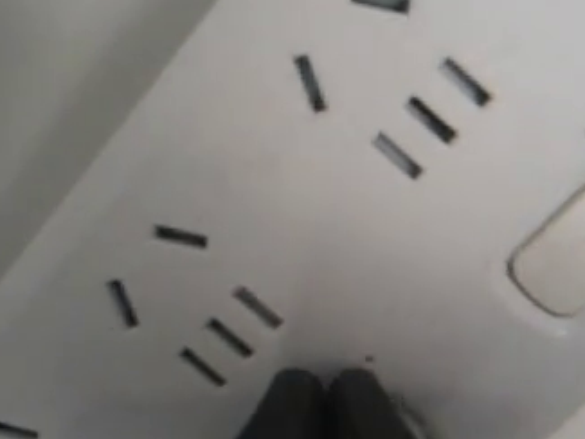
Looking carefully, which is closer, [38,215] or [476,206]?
[476,206]

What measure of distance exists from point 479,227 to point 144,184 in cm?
4.4

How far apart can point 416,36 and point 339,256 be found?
30mm

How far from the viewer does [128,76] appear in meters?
0.139

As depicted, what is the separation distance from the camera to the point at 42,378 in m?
0.128

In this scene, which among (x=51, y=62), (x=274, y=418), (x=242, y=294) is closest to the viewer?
(x=274, y=418)

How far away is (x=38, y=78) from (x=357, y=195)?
2.32 inches

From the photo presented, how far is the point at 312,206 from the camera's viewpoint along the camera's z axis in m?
0.115

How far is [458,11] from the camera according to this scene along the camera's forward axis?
10.6cm

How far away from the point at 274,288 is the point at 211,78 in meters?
0.029

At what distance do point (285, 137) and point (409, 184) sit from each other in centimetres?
1.7

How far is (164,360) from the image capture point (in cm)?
12.4

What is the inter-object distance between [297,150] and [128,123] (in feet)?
0.075

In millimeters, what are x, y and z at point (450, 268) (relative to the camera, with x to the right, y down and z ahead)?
(21, 6, 114)

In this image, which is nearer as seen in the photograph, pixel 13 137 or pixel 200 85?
pixel 200 85

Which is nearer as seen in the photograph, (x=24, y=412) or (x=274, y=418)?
(x=274, y=418)

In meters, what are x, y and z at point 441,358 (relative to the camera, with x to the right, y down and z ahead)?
(0.020, 0.019, 0.118)

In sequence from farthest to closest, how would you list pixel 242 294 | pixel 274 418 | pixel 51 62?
1. pixel 51 62
2. pixel 242 294
3. pixel 274 418

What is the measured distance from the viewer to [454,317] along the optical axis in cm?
11.6

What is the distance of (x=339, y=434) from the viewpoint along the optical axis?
9.9cm

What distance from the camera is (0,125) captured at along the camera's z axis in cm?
14.5

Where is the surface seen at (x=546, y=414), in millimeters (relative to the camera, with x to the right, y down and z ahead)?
(34, 26, 119)

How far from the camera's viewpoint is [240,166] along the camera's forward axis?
0.378 ft
